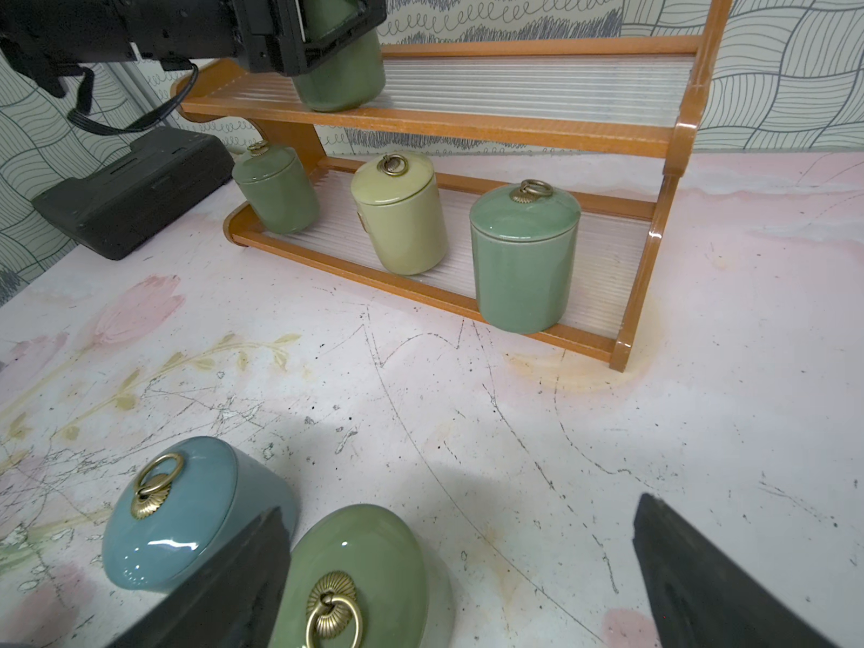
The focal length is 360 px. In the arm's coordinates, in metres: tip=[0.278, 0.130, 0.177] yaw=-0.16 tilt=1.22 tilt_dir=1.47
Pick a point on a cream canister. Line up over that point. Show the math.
Cream canister: pixel (399, 216)
Where the gripper would land: (502, 609)
Offset right in the picture ≈ -0.067 m
Offset up in the picture ≈ 0.253 m
Picture right, in the arm's axes = (cos(yaw), sin(yaw)) = (cos(-0.16), sin(-0.16)) = (0.987, -0.159)
Picture up, in the arm's axes = (-sin(yaw), cos(yaw)) = (0.159, 0.987)
Move = offset right · picture right + offset up · picture up = -0.067 · (0.987, -0.159) + 0.253 · (0.159, 0.987) = (-0.026, 0.260) m
New position = tip + move = (0.278, 0.130) + (-0.026, 0.260) = (0.252, 0.390) m
Distance to move = √((-0.026)² + 0.260²) = 0.261 m
Lined up to begin with (within 0.02 m)? 0.261 ≥ 0.02, so no
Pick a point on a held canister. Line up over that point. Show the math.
Held canister: pixel (338, 84)
Where the gripper would land: (502, 609)
Offset right in the picture ≈ -0.092 m
Offset up in the picture ≈ 0.282 m
Picture right, in the arm's axes = (cos(yaw), sin(yaw)) = (cos(-0.16), sin(-0.16)) = (0.987, -0.159)
Picture up, in the arm's axes = (-sin(yaw), cos(yaw)) = (0.159, 0.987)
Move = offset right · picture right + offset up · picture up = -0.092 · (0.987, -0.159) + 0.282 · (0.159, 0.987) = (-0.046, 0.293) m
New position = tip + move = (0.278, 0.130) + (-0.046, 0.293) = (0.232, 0.423) m
Distance to move = √((-0.046)² + 0.293²) = 0.297 m
Lined up to begin with (within 0.02 m)? 0.297 ≥ 0.02, so no
